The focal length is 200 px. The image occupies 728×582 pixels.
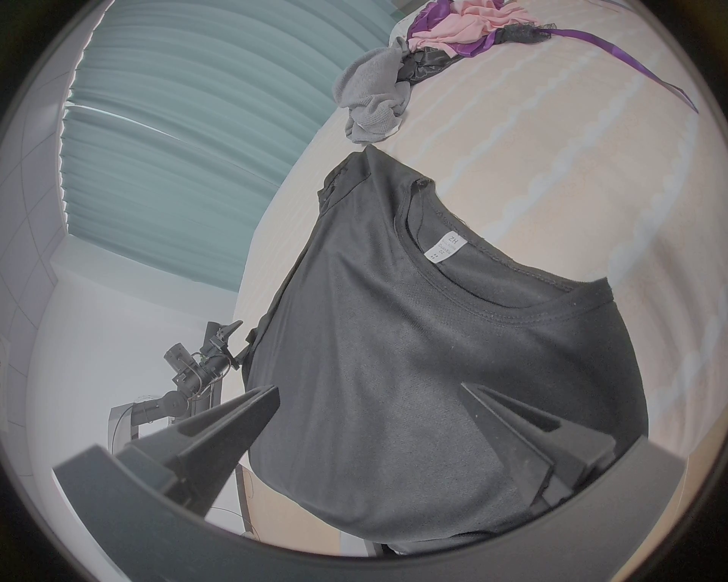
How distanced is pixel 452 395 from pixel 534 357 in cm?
5.6

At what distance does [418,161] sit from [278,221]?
635mm

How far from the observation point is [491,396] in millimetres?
69

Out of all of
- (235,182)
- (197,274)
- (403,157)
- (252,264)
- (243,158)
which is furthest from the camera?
(197,274)

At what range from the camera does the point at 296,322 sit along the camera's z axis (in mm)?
306

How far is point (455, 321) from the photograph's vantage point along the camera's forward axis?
0.128 metres

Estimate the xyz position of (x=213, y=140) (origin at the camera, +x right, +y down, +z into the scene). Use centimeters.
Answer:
(-109.5, -110.0, 98.0)

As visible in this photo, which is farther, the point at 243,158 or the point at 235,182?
the point at 235,182

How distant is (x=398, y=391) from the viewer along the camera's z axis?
144 mm

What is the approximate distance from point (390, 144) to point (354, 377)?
0.330m

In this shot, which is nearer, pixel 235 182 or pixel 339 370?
pixel 339 370

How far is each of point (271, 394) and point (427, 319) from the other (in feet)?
0.378

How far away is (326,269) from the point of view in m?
0.278

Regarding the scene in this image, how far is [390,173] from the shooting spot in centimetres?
21.3

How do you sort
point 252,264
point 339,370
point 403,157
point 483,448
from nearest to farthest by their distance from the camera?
point 483,448
point 339,370
point 403,157
point 252,264

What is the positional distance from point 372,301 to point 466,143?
0.192 meters

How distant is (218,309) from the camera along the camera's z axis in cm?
213.6

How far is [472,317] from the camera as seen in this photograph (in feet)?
0.394

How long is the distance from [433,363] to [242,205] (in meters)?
1.932

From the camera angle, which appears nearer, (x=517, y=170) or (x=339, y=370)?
(x=517, y=170)

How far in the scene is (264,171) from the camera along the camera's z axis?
4.276 ft

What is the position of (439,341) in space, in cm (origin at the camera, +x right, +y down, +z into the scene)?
(5.4, 3.6, 13.2)

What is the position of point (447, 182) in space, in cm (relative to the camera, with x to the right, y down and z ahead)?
(8.2, -10.6, 16.6)
